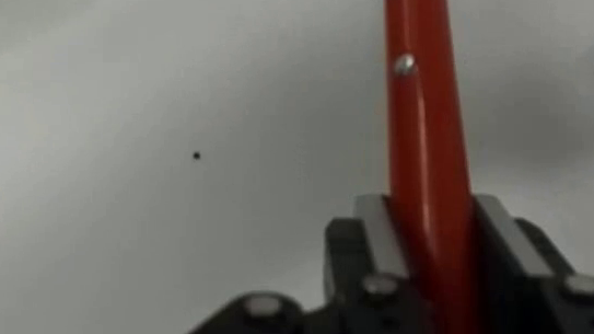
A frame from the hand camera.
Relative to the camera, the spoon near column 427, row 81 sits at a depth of 16.5cm.
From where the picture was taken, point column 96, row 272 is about 23.6cm away.
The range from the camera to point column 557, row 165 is 20.9cm.
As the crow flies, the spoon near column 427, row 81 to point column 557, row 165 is 6.2cm.
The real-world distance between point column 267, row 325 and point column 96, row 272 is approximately 13.1cm.
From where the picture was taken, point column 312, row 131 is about 22.3cm away.
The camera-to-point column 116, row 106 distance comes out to 23.6cm.
